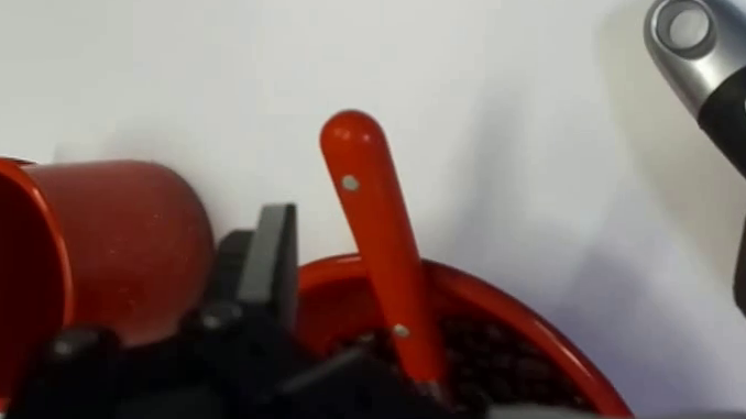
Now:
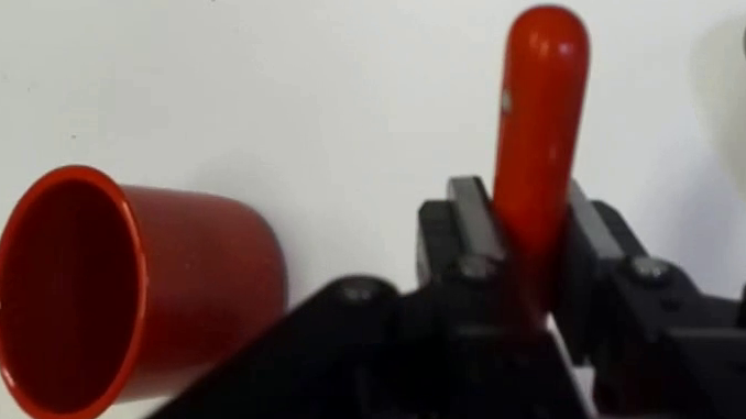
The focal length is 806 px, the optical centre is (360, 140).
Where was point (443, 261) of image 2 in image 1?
on the gripper
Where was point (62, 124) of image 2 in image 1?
out of view
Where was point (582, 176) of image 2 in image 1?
[492, 151]
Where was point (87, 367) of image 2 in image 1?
[20, 340]
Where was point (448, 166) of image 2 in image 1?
hidden
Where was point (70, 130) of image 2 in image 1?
out of view
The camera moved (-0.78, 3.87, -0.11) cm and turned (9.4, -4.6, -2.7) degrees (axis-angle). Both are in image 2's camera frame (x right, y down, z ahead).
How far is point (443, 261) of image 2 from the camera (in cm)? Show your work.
Match in image 1: it moves with the camera, so can't triangulate
Depth by eye ≈ 14.0 cm
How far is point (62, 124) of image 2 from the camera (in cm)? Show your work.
Match in image 1: out of view, so can't triangulate
Depth by eye ≈ 44.3 cm
